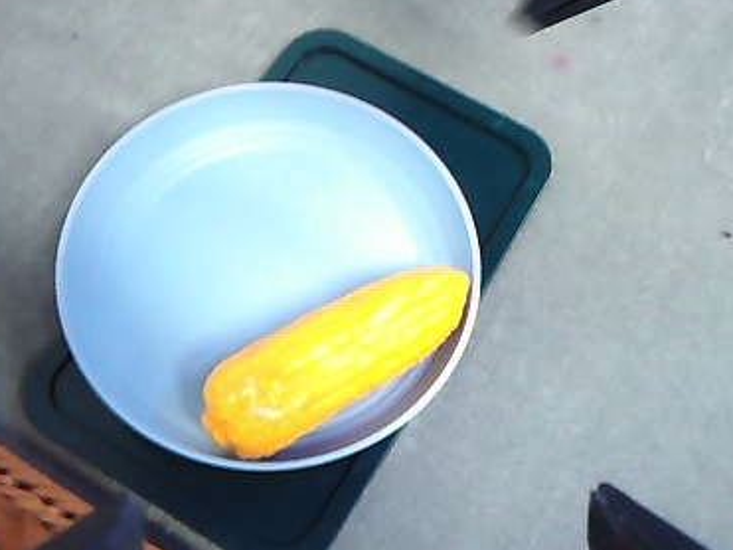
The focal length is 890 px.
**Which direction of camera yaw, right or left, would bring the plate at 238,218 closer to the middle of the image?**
left

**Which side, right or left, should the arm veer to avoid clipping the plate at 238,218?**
right

